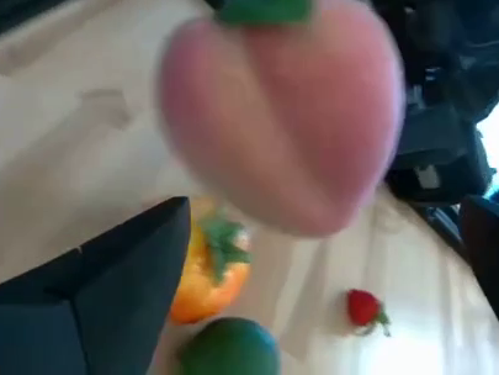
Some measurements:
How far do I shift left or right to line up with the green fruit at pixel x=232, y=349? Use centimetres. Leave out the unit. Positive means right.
-4.8
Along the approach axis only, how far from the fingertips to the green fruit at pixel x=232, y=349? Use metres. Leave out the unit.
0.080
